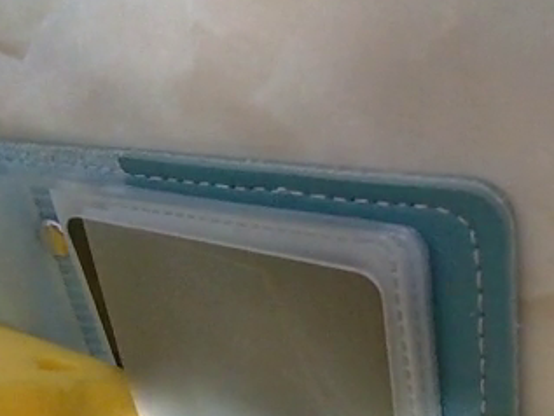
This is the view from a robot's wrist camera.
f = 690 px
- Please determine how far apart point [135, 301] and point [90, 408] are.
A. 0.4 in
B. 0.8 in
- B
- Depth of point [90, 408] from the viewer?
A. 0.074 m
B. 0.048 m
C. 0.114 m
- C
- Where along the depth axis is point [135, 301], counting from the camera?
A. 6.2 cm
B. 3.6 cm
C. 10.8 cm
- C
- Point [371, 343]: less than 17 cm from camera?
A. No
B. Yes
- B
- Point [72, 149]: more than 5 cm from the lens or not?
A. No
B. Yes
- B
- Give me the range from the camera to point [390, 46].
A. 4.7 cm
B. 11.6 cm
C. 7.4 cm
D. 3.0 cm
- C
